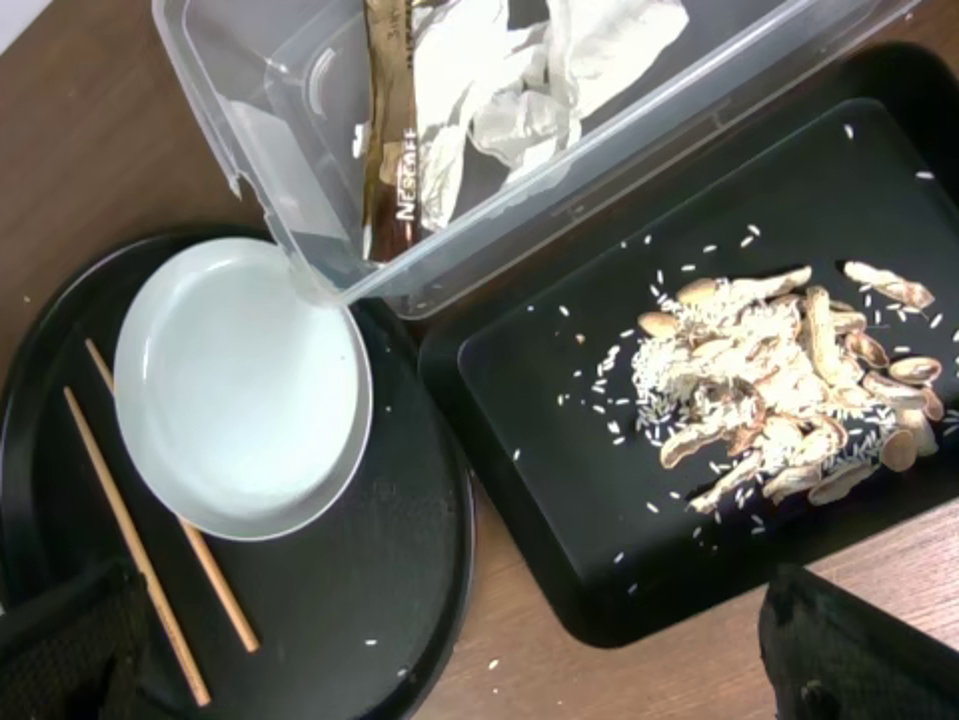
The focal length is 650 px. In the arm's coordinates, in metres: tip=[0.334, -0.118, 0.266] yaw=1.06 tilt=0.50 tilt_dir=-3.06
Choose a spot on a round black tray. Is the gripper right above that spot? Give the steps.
Round black tray: pixel (350, 589)
Where the gripper would land: (595, 414)
Gap right in the picture ≈ -0.147 m
Gap up in the picture ≈ -0.114 m
Picture right, in the arm's axes = (cos(yaw), sin(yaw)) = (cos(1.06), sin(1.06)) = (0.489, 0.872)
Picture up, in the arm's axes = (-sin(yaw), cos(yaw)) = (-0.872, 0.489)
Move = gap right × picture right + gap up × picture up = -0.147 × (0.489, 0.872) + (-0.114) × (-0.872, 0.489) = (0.028, -0.184) m
Target = tip + move = (0.334, -0.118) + (0.028, -0.184) = (0.362, -0.302) m
Distance to move = √(0.028² + (-0.184)²) = 0.186 m
Lined up (within 0.02 m)? 0.186 ≥ 0.02, so no
